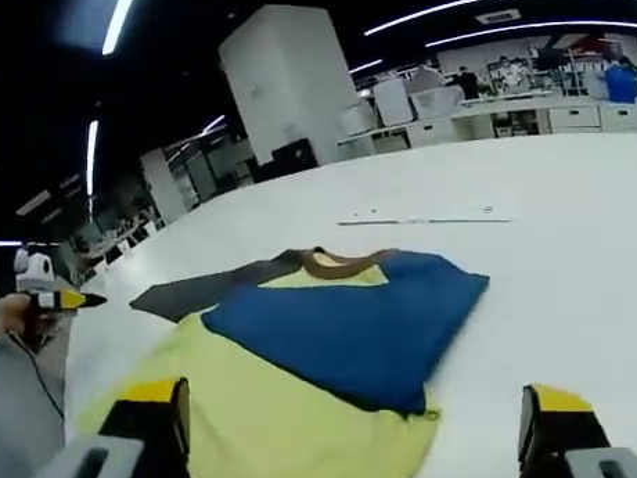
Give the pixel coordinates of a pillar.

(294,89)

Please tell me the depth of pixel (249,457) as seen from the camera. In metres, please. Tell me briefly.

Somewhere near 0.153 m.

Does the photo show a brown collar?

Yes.

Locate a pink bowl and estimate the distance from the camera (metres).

This image doesn't seem to have a pink bowl in it.

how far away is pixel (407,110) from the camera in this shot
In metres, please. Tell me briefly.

That's 2.159 m.

